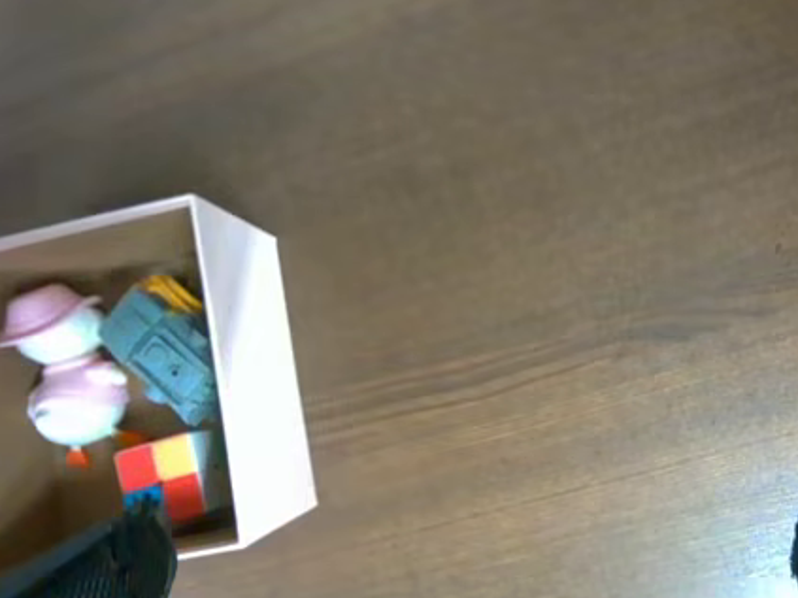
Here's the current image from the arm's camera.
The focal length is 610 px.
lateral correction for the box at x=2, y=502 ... left
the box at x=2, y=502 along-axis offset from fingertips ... 22.1 cm
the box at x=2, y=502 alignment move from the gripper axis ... left 29.3 cm, down 19.6 cm
